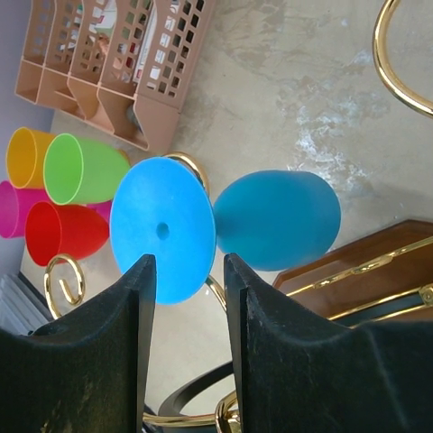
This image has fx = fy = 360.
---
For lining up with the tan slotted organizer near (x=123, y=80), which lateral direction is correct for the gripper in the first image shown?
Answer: Left.
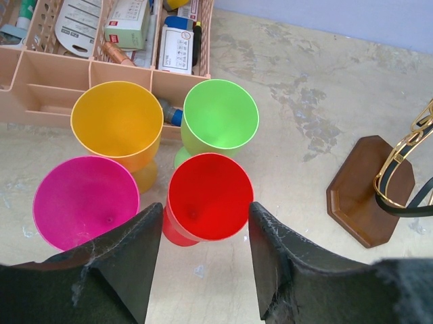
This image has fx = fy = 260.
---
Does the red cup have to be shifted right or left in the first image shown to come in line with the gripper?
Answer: Right.
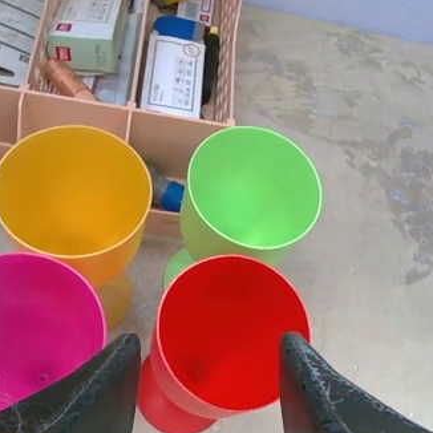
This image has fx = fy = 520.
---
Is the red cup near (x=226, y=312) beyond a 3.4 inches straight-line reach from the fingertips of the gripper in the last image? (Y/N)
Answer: Y.
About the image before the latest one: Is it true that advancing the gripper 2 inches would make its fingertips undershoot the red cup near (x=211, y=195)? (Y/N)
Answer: Y.
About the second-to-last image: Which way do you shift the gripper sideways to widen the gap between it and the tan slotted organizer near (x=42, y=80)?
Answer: Right.
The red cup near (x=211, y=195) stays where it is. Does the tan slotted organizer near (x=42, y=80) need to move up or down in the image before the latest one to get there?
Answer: Down.
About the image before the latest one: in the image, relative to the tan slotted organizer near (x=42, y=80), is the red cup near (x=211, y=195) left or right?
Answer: Right.
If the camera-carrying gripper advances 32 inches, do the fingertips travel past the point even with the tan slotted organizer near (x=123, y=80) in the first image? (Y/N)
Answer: Y.
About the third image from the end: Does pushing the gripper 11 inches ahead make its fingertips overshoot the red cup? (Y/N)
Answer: Y.
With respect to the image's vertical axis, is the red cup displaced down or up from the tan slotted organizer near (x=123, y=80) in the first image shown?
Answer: Down.
